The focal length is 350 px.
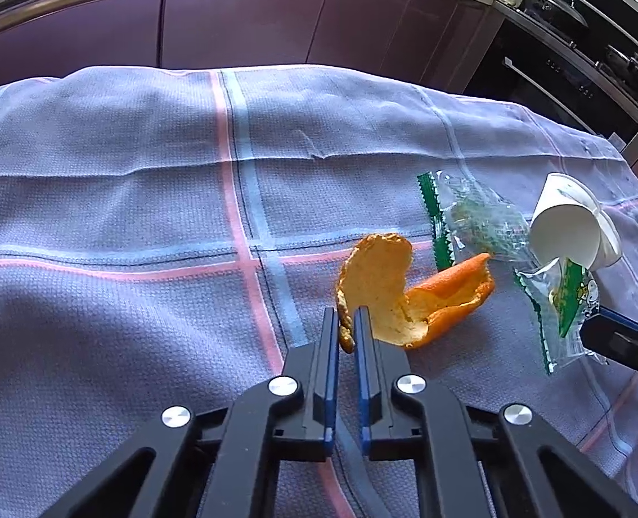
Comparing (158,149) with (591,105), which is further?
(591,105)

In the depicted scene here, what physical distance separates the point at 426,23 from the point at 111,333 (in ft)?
3.716

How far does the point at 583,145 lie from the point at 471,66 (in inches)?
46.10

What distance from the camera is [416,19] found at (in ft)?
2.619

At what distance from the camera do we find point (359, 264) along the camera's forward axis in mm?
136

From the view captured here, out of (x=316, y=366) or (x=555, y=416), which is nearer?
(x=316, y=366)

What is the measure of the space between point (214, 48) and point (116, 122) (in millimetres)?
407

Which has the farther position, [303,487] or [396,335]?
[396,335]

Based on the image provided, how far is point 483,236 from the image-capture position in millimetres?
177

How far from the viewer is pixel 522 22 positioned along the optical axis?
39.28 inches

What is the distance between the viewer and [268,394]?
0.077 meters

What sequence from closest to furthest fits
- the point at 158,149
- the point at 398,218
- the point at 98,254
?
the point at 98,254
the point at 158,149
the point at 398,218

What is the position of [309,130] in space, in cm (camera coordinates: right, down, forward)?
(-0.6, -7.5, 19.3)

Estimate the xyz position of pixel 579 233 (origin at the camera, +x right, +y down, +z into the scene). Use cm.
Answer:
(15.8, -1.2, 16.8)

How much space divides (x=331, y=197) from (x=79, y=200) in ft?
0.420

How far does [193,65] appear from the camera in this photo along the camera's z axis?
0.459 metres

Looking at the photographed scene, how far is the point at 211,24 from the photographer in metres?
0.421

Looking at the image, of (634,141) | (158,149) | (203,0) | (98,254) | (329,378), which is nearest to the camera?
(329,378)

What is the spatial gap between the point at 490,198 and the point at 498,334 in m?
0.081

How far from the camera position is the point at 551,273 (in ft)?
0.485

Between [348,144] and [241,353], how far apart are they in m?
0.136

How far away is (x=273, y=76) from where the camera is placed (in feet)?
0.700

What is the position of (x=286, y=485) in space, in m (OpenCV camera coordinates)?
(-0.012, 0.075, 0.096)
